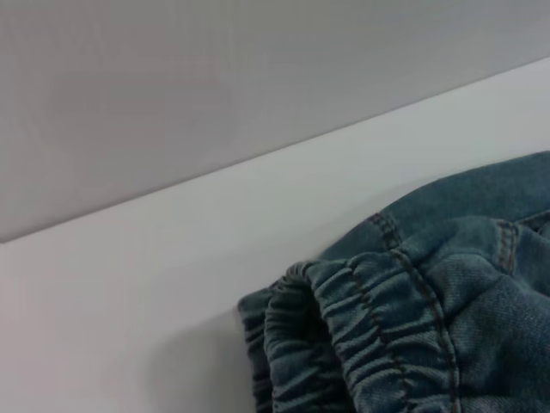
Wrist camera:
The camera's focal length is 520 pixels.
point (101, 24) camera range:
0.26 m
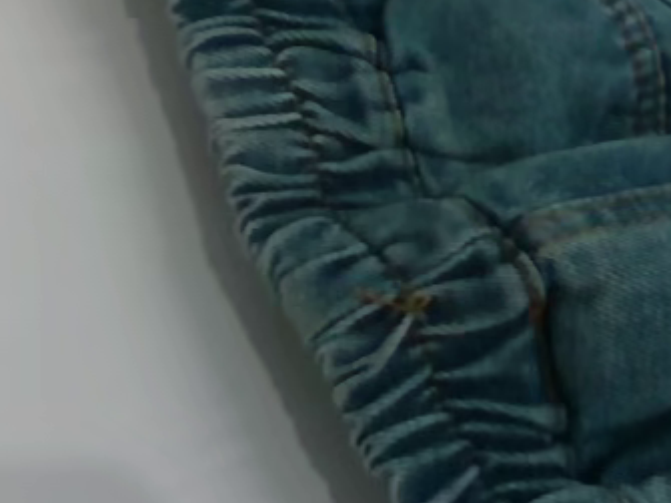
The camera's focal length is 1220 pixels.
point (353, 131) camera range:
0.30 m
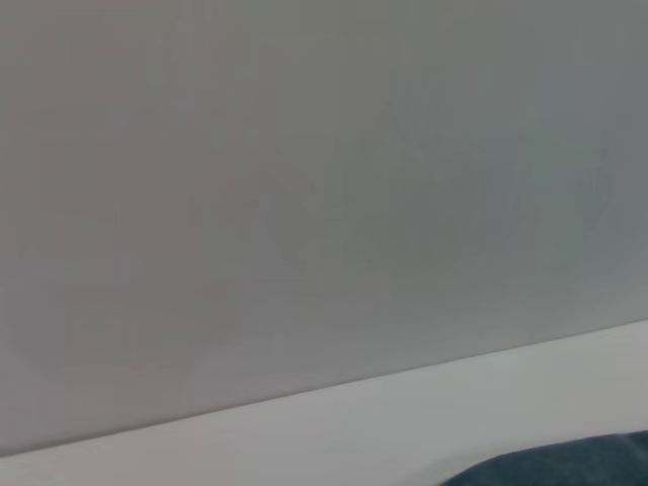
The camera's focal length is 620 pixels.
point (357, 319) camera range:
0.40 m
